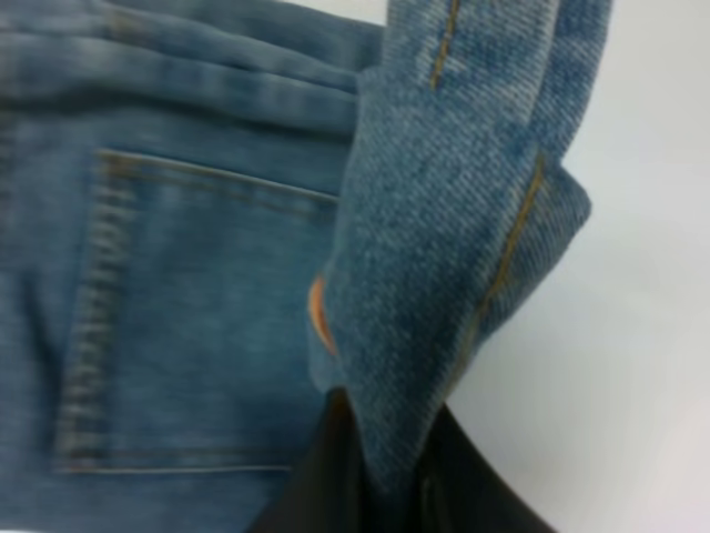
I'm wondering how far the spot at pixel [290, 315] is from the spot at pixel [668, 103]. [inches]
around 8 in
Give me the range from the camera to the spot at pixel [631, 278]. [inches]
around 14 in
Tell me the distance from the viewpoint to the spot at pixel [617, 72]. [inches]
around 12 in
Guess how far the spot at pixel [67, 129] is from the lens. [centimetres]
around 24 cm
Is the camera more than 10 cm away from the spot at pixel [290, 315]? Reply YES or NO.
YES
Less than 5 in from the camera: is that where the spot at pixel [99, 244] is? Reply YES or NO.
NO
